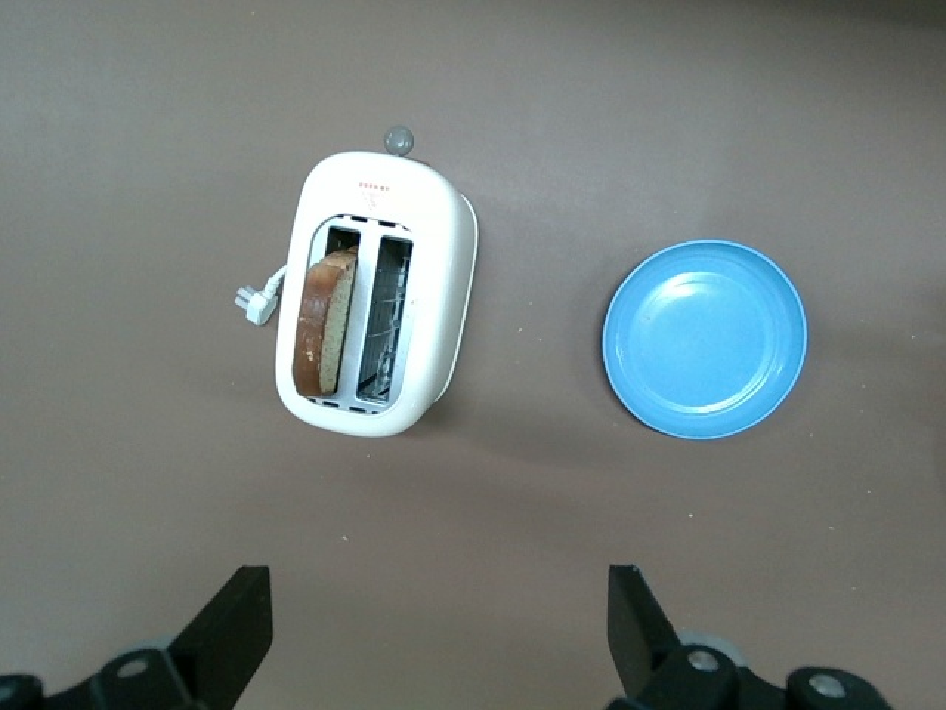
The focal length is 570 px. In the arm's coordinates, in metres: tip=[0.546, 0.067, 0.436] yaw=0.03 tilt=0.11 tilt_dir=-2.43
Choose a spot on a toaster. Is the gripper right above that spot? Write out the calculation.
Toaster: at (376, 296)
Going straight down, the gripper lands at: (505, 353)
Error right in the image ≈ -0.095 m
Error up in the image ≈ 0.069 m
Image right, in the arm's axes = (cos(yaw), sin(yaw)) = (cos(0.03), sin(0.03)) = (1.000, 0.030)
Image up, in the arm's axes = (-sin(yaw), cos(yaw)) = (-0.030, 1.000)
Move = error right × image right + error up × image up = -0.095 × (1.000, 0.030) + 0.069 × (-0.030, 1.000) = (-0.097, 0.066) m
Target = tip + move = (0.546, 0.067) + (-0.097, 0.066) = (0.449, 0.133) m
Distance to move = √((-0.097)² + 0.066²) = 0.117 m
Lined up (within 0.02 m)? 0.117 ≥ 0.02, so no
